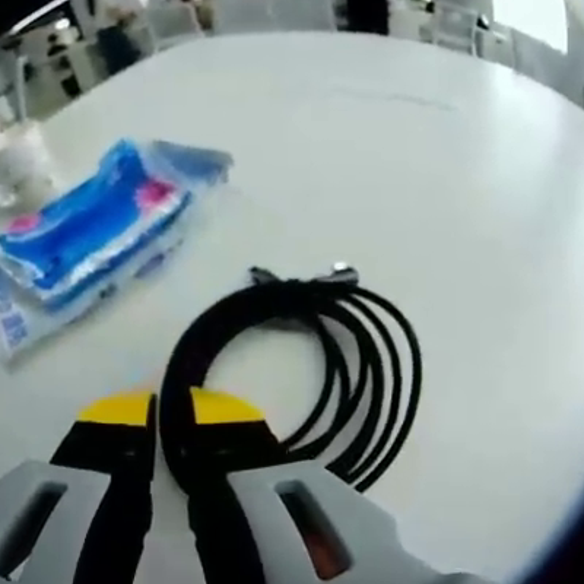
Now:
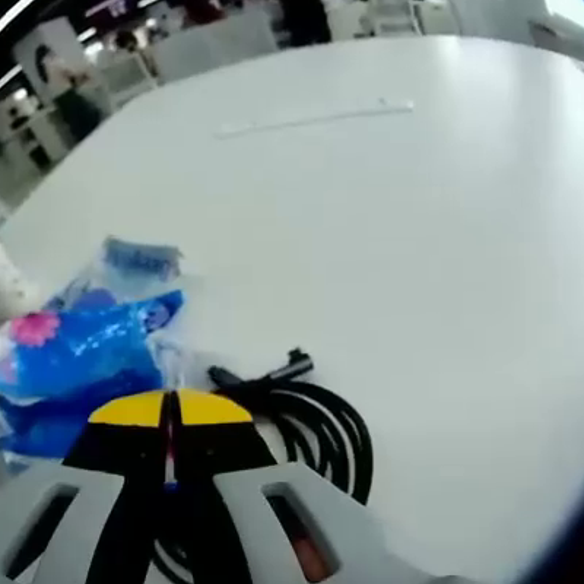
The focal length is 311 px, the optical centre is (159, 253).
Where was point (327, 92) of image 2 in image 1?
[381, 74]
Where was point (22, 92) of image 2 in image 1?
[64, 22]
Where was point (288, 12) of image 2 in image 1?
[350, 1]
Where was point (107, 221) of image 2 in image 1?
[147, 133]
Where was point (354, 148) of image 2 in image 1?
[400, 122]
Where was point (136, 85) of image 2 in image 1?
[183, 33]
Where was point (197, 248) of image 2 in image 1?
[244, 166]
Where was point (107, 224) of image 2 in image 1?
[149, 134]
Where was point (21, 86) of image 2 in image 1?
[64, 16]
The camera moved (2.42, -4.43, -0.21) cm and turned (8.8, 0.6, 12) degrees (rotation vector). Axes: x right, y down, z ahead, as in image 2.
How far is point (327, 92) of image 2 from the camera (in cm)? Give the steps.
Same point in image 1: (381, 74)
Lens distortion: too large to triangulate
Depth by eye ~ 39.3 cm
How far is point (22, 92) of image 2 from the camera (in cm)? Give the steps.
Same point in image 1: (64, 22)
Lens distortion: too large to triangulate
Depth by eye ~ 358.0 cm
